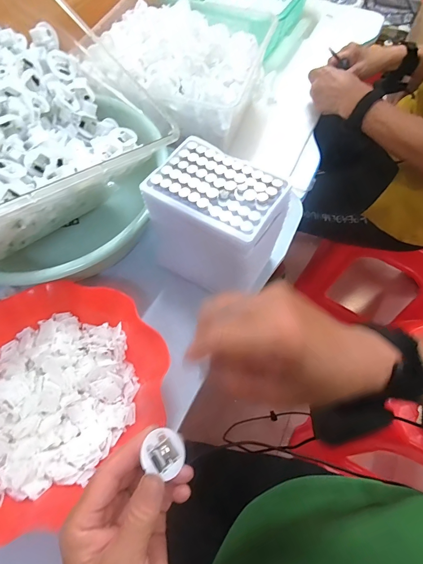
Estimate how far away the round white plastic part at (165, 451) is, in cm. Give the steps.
Edges: (164, 427), (164, 482)
True size ≈ 3.9 cm
Size in the image = 482 - 427 = 55 px
Focal length ≈ 330 px
Depth = focal length * true size / size in the image = 330 * 3.9 / 55 = 23.4 cm
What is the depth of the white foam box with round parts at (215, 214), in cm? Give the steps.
Edges: (139, 185), (272, 250)
True size ≈ 17.4 cm
Size in the image = sqrt((272 - 139)^2 + (250 - 185)^2) = 148 px
Depth = focal length * true size / size in the image = 330 * 17.4 / 148 = 38.8 cm
